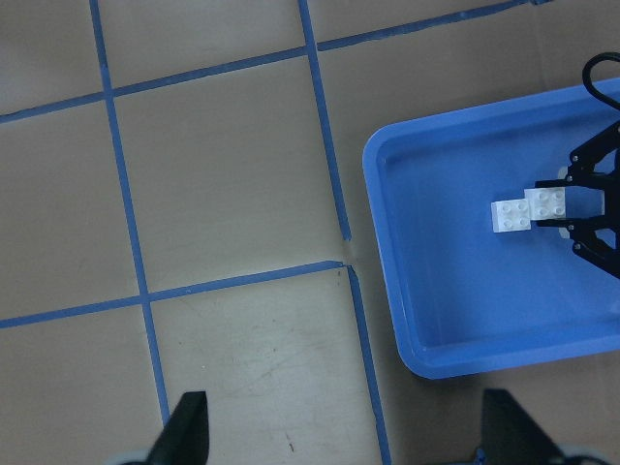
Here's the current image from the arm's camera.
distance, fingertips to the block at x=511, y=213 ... 14.5 in
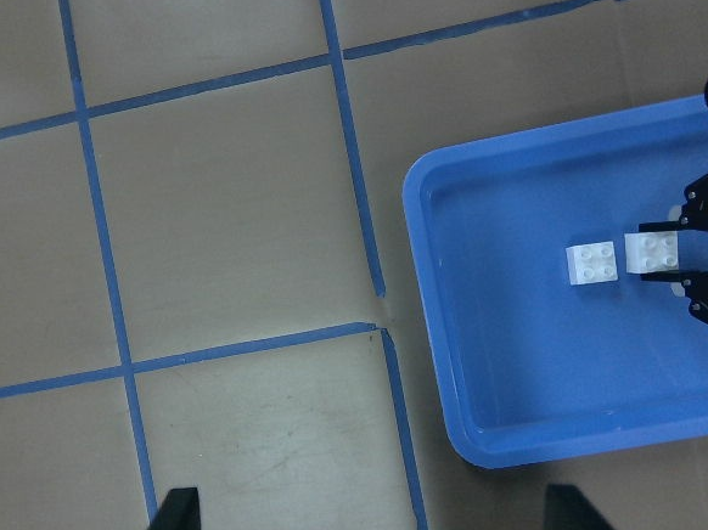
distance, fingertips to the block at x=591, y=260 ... 14.6 in
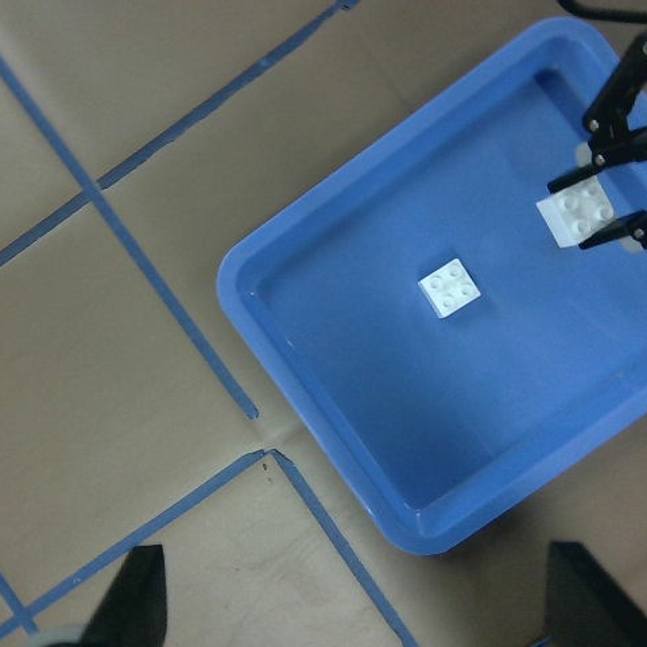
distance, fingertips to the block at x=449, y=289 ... 13.5 in
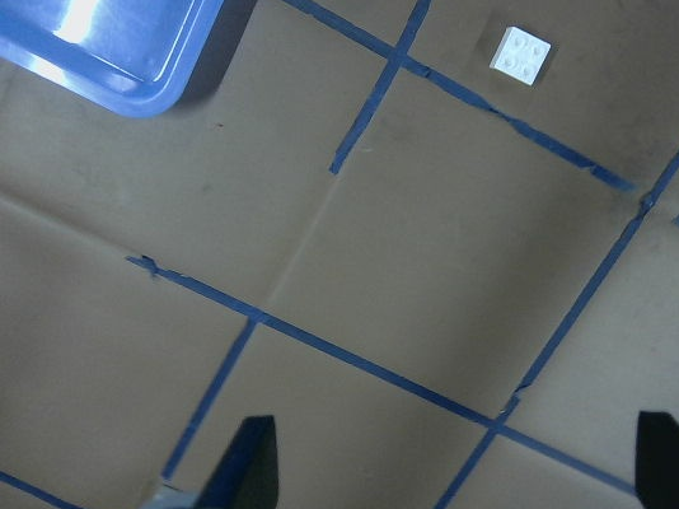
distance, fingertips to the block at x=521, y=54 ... 13.1 in
